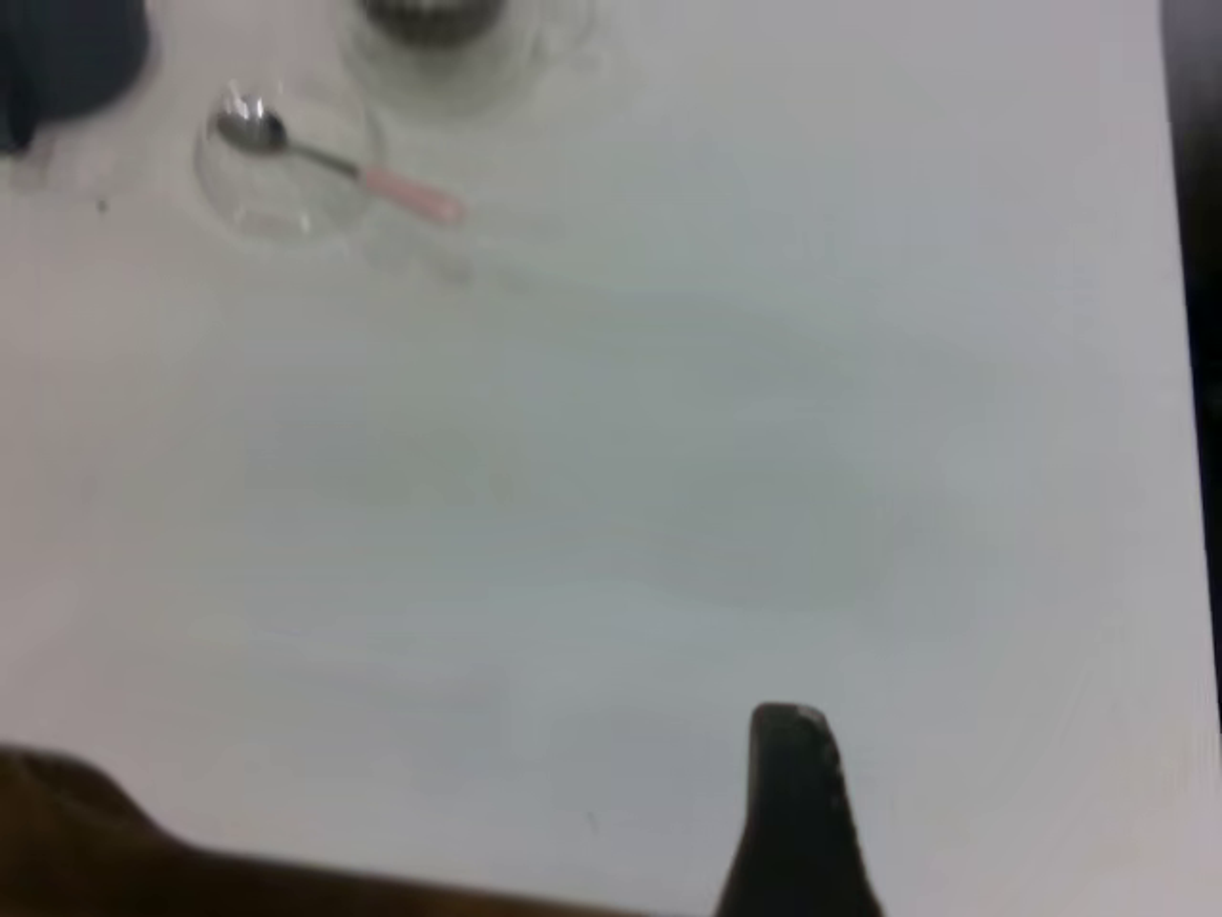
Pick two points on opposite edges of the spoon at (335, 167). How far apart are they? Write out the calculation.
Actual size ≈ 12.8 cm
Edge pixels: (219, 109), (451, 225)
Size in the image = √((451 - 219)² + (225 - 109)²) = 259 px
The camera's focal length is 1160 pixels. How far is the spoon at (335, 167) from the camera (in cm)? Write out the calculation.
Depth = focal length · actual size / size in the image = 1160 · 12.8 / 259 = 57.3 cm
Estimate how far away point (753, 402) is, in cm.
52.5
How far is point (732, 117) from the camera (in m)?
0.589
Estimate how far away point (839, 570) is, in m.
0.495
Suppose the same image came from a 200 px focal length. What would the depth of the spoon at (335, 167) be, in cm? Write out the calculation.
Depth = focal length · actual size / size in the image = 200 · 12.8 / 259 = 9.9 cm
